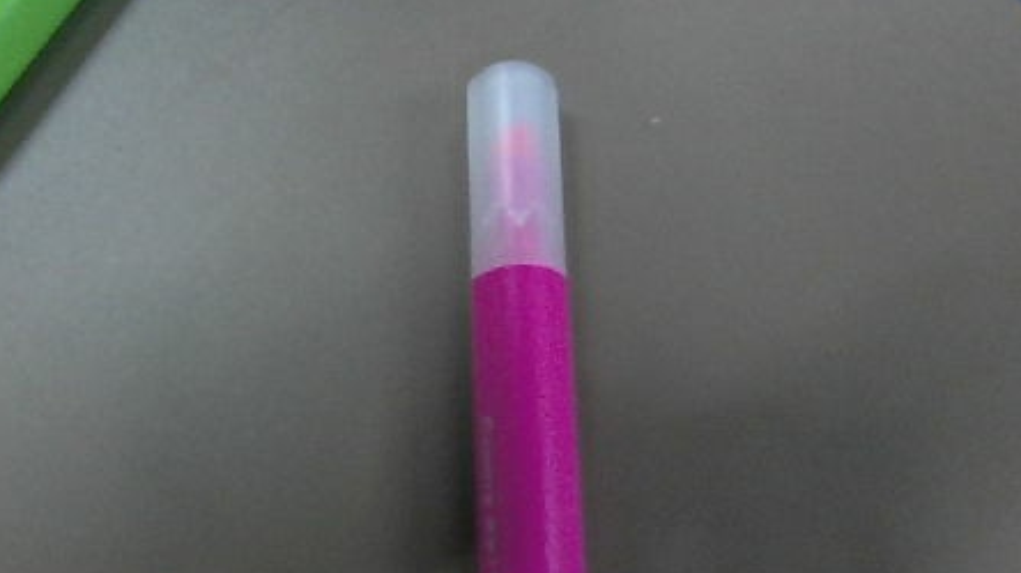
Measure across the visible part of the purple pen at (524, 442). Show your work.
Real size ≈ 1.5 cm
Opposite edges: (476, 444), (575, 440)
Size in the image = sqrt((575 - 476)^2 + (444 - 440)^2) = 99 px
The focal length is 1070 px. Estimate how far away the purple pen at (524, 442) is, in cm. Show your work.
Depth = focal length * real size / size in the image = 1070 * 1.5 / 99 = 16.2 cm
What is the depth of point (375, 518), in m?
0.17
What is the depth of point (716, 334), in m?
0.18
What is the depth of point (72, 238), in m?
0.19
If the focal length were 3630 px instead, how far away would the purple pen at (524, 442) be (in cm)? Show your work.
Depth = focal length * real size / size in the image = 3630 * 1.5 / 99 = 55.0 cm
